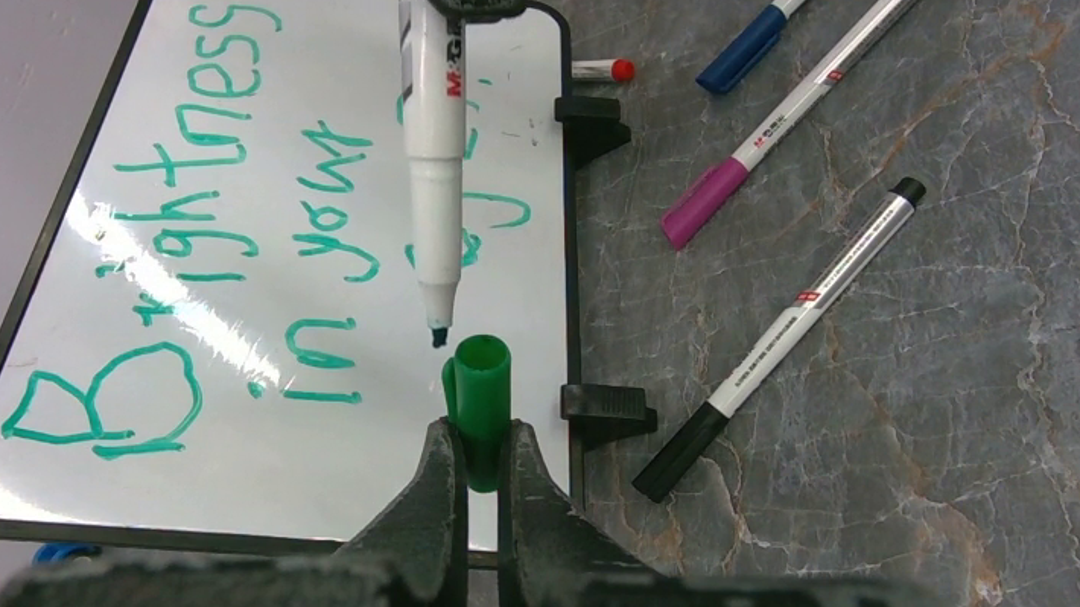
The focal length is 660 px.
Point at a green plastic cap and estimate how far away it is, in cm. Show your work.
Location: (478, 382)
Endpoints: (447, 413), (510, 413)
Size in the image = 510 - 447 = 63 px
Actual size: about 1.3 cm
Distance = focal length * actual size / size in the image = 660 * 1.3 / 63 = 13.6 cm
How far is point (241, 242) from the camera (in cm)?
26.1
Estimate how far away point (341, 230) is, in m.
0.272
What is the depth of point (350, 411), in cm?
23.9
